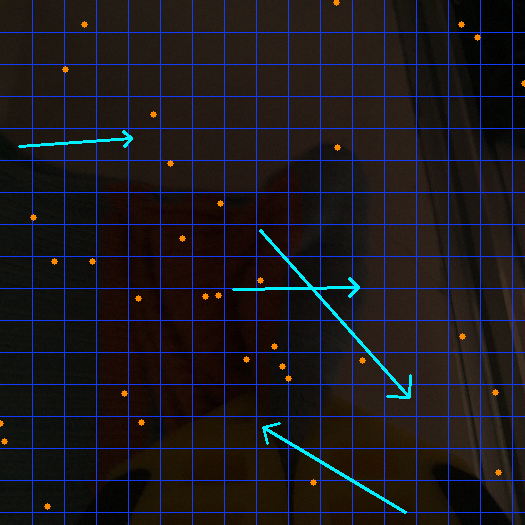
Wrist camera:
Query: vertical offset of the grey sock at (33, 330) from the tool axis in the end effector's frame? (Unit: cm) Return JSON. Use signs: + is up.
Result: {"up_cm": 2.2}
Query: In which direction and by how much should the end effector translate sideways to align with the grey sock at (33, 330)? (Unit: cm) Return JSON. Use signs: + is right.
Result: {"right_cm": -5.3}
